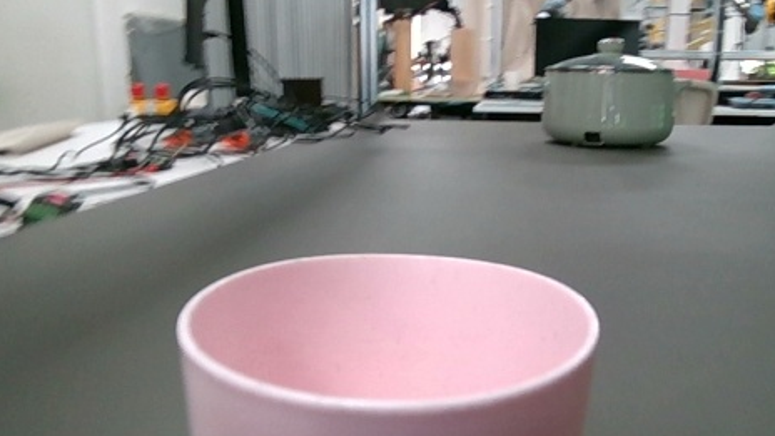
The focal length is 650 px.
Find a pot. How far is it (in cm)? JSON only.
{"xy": [608, 97], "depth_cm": 112.8}
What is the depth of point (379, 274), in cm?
14.0
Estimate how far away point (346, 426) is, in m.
0.080
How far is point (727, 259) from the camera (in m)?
0.464
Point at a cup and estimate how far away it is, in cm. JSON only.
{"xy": [386, 403], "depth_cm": 8.1}
